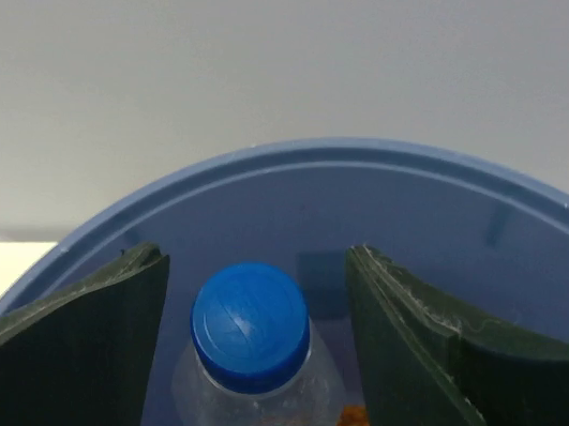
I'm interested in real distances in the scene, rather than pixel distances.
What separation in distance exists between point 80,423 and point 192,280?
127mm

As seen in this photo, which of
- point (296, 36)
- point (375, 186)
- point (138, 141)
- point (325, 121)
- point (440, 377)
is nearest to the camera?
point (440, 377)

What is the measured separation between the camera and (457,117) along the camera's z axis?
0.37m

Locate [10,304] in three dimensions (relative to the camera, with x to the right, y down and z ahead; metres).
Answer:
(-0.095, 0.032, 0.156)

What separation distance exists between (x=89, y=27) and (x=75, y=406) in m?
0.31

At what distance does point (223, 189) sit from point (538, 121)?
0.29 m

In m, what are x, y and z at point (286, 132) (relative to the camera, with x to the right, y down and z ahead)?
(0.001, -0.069, 0.393)

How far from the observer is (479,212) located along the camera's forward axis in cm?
17.6

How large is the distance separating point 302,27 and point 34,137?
0.884 feet

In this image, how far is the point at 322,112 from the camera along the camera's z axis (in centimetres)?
37.4

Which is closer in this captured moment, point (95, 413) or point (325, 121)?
point (95, 413)

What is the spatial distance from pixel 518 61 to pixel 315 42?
0.466ft

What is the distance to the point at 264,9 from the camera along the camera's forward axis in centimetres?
30.6

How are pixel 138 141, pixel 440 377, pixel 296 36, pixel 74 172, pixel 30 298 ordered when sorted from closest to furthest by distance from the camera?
pixel 440 377, pixel 30 298, pixel 296 36, pixel 138 141, pixel 74 172

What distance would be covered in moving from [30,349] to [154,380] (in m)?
0.16

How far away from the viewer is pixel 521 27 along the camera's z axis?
30.6 cm

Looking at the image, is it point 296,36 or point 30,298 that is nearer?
point 30,298

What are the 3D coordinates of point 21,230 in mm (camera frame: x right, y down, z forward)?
(-311, 21, 536)

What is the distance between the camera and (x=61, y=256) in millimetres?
169

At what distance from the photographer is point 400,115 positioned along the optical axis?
371mm

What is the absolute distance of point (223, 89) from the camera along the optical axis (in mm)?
361

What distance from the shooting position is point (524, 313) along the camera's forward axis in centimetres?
17.9

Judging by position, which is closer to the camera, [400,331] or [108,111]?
[400,331]
